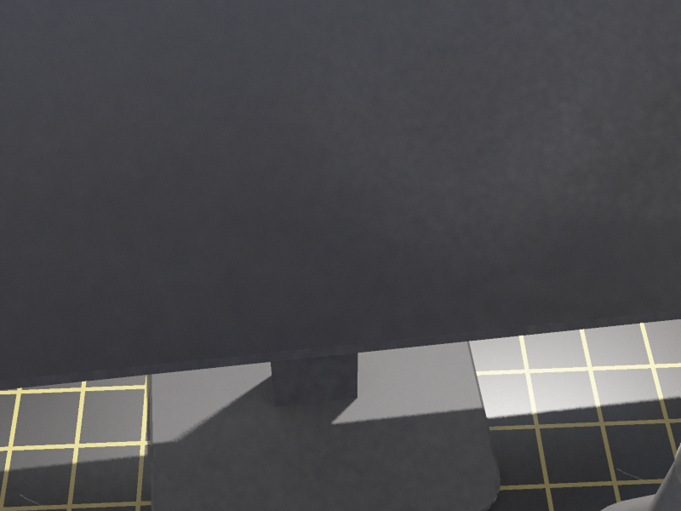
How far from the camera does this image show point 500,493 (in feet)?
2.341

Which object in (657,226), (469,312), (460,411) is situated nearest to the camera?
(657,226)

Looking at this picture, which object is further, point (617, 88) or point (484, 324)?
point (484, 324)

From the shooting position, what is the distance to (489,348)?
78.3 centimetres

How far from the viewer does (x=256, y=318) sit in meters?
0.647

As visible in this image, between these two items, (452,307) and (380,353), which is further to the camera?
(380,353)

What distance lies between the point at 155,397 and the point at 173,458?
0.159 ft

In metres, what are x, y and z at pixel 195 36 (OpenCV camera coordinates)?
(-0.062, -0.094, 0.482)

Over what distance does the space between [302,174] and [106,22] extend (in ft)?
0.428

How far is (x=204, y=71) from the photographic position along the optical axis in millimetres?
498

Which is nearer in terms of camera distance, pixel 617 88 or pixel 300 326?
pixel 617 88

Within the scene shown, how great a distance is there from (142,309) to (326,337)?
4.42 inches

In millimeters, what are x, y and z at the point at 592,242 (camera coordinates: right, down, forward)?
(141, -7, 629)

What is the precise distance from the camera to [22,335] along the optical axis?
63.3 centimetres

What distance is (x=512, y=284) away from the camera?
0.651 meters

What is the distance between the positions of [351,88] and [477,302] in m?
0.194

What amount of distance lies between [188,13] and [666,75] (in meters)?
0.228

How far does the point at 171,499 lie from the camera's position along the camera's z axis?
702 mm

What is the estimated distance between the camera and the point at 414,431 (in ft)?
2.398

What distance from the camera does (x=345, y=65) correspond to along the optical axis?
50.5 centimetres

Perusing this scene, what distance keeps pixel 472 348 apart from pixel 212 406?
0.605 feet

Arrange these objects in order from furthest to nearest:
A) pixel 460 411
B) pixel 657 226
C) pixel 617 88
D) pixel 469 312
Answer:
pixel 460 411 > pixel 469 312 > pixel 657 226 > pixel 617 88

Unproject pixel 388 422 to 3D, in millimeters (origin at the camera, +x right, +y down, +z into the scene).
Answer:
(31, 109, 735)
